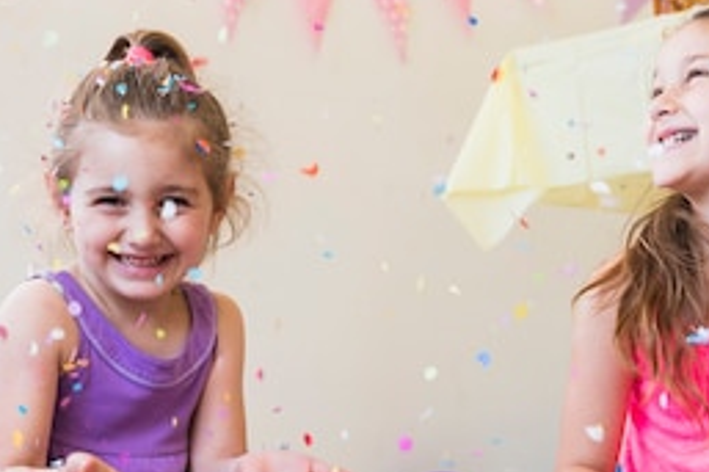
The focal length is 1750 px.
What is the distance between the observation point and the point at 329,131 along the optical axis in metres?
3.12

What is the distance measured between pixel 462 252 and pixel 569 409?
171 centimetres

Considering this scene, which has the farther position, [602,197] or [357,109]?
[357,109]

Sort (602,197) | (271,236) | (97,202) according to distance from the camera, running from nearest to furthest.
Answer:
(97,202) < (602,197) < (271,236)

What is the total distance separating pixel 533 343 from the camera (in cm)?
347

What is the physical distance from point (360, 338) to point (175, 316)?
1544mm

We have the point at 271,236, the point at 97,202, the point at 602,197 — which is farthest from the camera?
the point at 271,236

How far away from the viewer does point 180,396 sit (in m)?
1.56

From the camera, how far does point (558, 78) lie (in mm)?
2294

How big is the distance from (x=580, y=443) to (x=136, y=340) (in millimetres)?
417

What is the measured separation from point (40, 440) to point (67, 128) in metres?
0.30

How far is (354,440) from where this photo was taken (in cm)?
310

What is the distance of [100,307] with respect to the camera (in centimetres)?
155

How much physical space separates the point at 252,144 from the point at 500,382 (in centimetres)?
75

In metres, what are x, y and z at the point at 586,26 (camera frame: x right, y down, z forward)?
(0.46, -0.42, 3.54)

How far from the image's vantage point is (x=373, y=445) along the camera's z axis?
3.14m

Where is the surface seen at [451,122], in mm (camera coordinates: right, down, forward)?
(180, -213, 3318)

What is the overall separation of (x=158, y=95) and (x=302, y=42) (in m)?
1.52

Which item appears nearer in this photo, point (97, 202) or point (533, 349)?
point (97, 202)

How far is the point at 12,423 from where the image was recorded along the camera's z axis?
1.44 m

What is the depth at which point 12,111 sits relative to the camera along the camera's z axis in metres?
2.68

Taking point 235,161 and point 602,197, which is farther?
point 602,197

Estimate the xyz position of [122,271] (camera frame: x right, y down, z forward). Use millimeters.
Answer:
(-204, 32, 1525)
